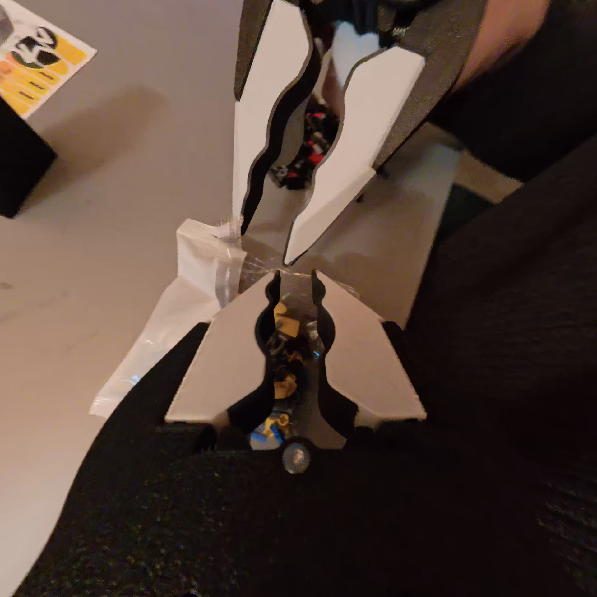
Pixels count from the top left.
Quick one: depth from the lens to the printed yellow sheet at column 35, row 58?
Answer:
around 19.1cm
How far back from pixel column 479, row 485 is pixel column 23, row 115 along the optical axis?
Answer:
around 13.0cm
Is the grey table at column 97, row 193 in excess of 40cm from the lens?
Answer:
no
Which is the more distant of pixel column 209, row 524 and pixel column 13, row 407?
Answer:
pixel column 13, row 407
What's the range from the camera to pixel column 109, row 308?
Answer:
around 16.9cm
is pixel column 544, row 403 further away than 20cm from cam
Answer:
no
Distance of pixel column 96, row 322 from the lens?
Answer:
around 16.6cm
